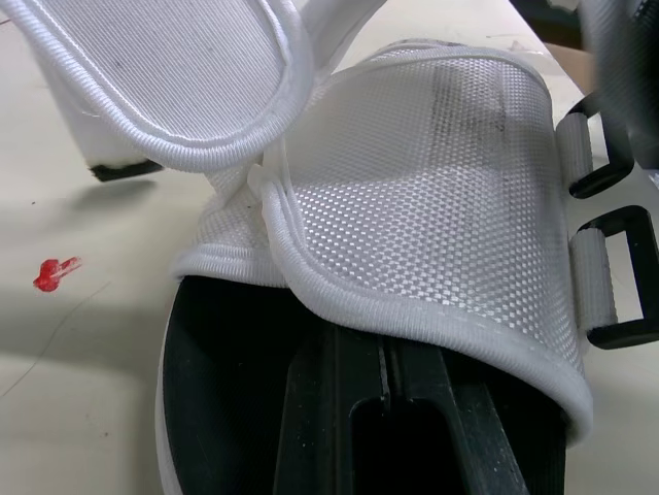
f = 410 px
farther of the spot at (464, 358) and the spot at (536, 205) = The spot at (536, 205)
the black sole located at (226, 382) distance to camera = 9.4 cm
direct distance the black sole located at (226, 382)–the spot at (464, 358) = 5.7 cm
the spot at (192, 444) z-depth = 8.5 cm
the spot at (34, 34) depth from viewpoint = 6.6 cm
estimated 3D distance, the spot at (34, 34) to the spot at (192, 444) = 8.1 cm
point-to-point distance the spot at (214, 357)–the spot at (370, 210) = 5.2 cm
